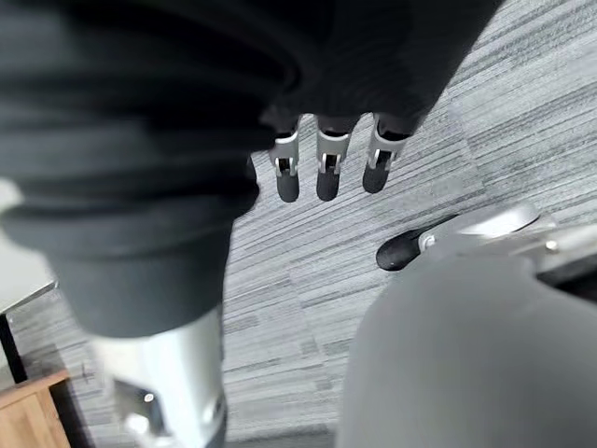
point x=579, y=217 distance to camera = 0.478 m
Euclidean distance point x=121, y=315 to point x=523, y=395 = 0.104 m
distance camera to point x=130, y=429 = 0.069 m
point x=50, y=345 distance to camera = 0.967 m
point x=523, y=395 z distance from camera = 0.076 m
depth to point x=121, y=315 = 0.059 m
point x=147, y=377 camera range = 0.065 m
